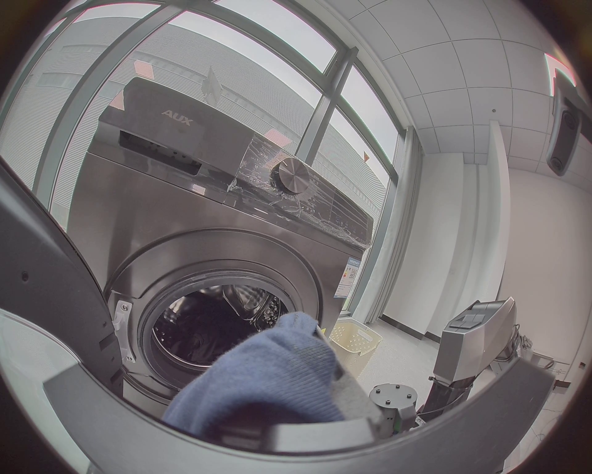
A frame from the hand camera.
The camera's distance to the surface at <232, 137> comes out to 19.0 cm.
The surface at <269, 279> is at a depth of 27.5 cm.
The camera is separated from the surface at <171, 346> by 29.8 cm.
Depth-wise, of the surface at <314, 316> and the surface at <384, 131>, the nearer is the surface at <314, 316>.
